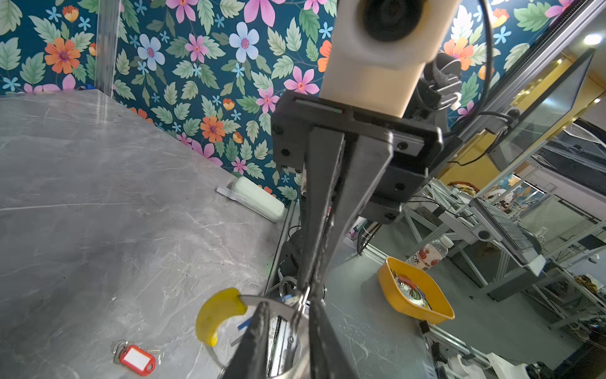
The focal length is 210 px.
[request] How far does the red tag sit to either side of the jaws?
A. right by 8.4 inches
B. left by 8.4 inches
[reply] B
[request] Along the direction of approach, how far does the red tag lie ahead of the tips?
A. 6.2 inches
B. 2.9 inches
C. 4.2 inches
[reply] C
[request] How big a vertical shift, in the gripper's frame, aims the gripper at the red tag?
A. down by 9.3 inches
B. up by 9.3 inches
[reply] A
